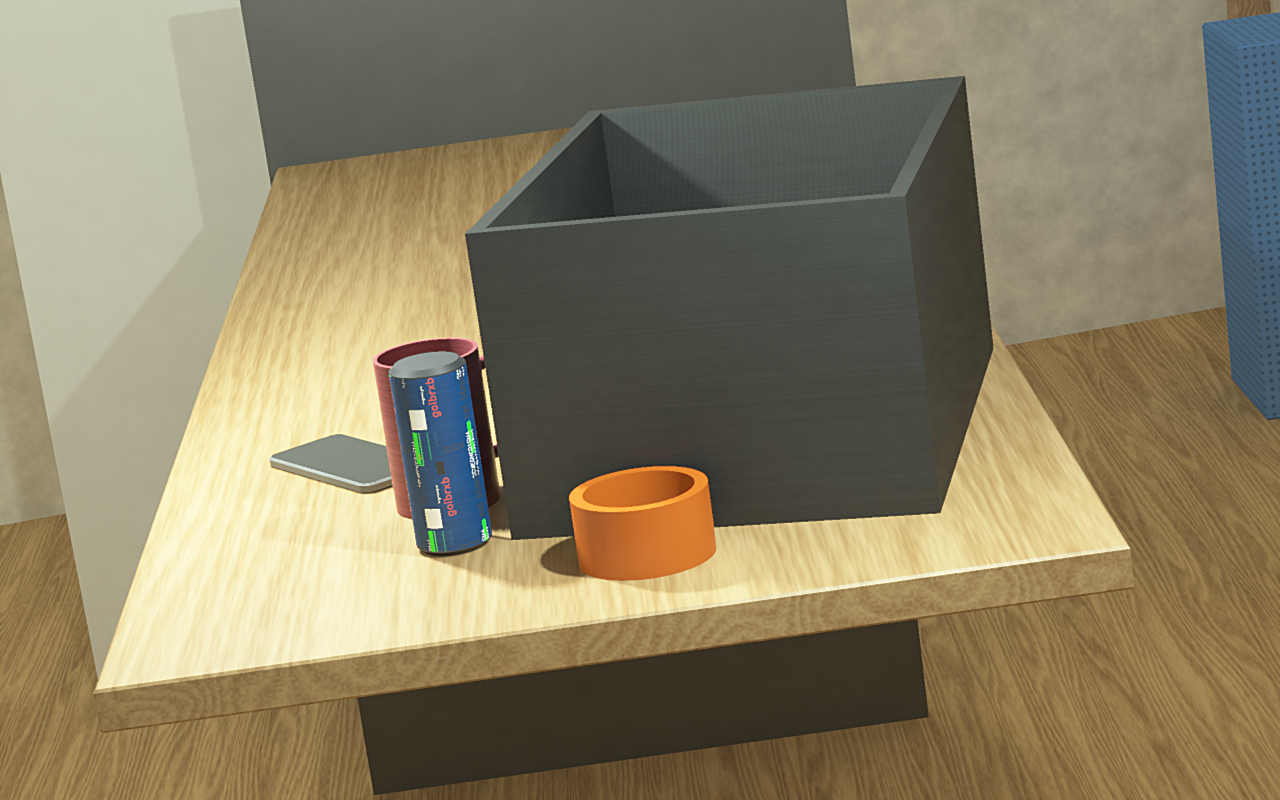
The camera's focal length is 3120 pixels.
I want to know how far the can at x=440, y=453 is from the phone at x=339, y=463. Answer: 0.27 meters
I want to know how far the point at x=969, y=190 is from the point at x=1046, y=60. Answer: 2.95 meters
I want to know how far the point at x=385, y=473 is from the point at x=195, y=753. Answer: 1.79 meters
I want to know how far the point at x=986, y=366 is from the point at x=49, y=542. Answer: 2.89 meters
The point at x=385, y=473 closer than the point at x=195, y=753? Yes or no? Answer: yes
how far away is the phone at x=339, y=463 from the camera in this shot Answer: 2.38 meters
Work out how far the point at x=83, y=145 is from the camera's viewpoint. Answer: 4.01 meters
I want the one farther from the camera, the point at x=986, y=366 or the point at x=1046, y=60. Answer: the point at x=1046, y=60
